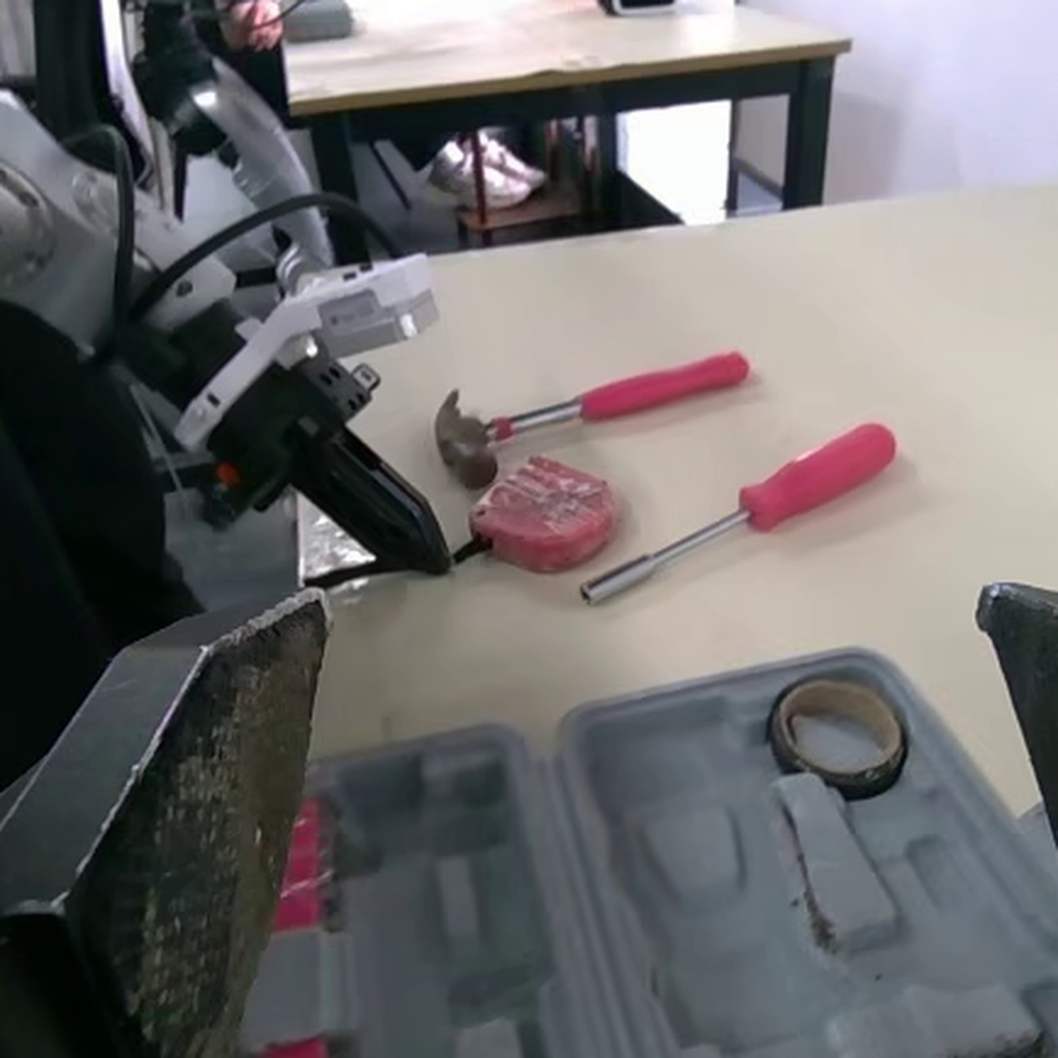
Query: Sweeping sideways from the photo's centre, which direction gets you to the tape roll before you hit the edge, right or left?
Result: right
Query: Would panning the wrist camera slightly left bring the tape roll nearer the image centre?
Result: no
